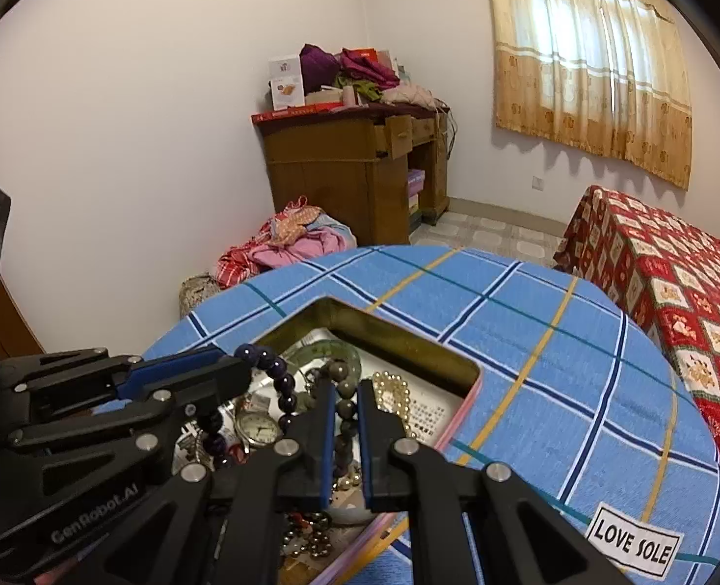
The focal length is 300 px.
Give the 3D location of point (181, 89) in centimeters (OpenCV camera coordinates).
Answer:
(-64.8, -78.7, 79.5)

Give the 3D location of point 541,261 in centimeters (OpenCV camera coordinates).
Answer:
(106.6, -19.8, 153.8)

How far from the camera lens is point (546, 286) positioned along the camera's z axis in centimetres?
30.1

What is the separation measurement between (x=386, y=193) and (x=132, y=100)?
1070 millimetres

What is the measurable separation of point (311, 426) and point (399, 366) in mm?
152

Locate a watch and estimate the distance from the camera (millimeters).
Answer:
[257,427], 178 millimeters

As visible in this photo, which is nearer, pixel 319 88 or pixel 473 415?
pixel 473 415

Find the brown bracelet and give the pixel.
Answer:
(345, 407)

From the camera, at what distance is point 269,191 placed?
53.67 inches

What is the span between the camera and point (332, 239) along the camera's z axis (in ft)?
3.87

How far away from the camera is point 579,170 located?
1.48 meters

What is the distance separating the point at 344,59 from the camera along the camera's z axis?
1.18 metres

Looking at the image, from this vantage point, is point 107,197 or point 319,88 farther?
point 319,88

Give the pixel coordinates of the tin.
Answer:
[399, 340]

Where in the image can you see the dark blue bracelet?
[285, 385]

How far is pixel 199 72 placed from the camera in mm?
822

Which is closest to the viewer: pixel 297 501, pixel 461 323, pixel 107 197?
pixel 297 501

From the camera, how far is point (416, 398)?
0.21m

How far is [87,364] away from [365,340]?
0.20 meters

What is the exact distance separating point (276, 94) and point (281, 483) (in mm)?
1385

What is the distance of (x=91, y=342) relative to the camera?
0.75m
